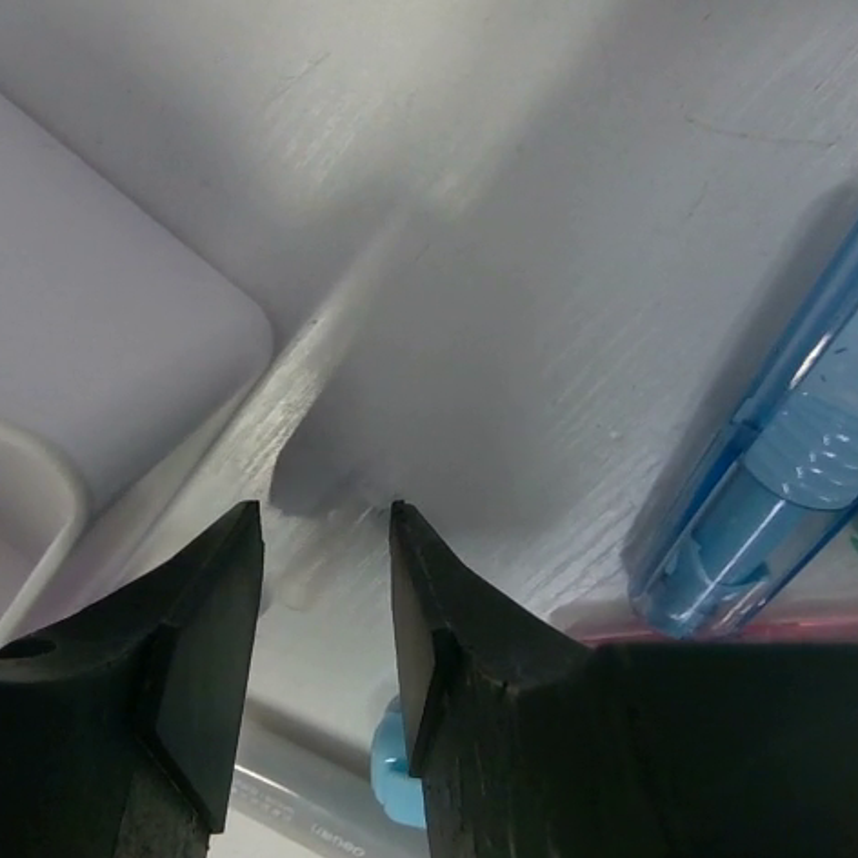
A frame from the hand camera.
**Question:** Compute the lateral displacement of the blue marker at [822, 428] from the center of the fingertips. Report lengths in m. Round it. Return JSON. Count right as positive.
**Answer:** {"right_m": 0.08}

**Question:** what depth is the blue marker at [822, 428] at
Report lengths in m. Round it. Return JSON.
**Answer:** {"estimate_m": 0.11}

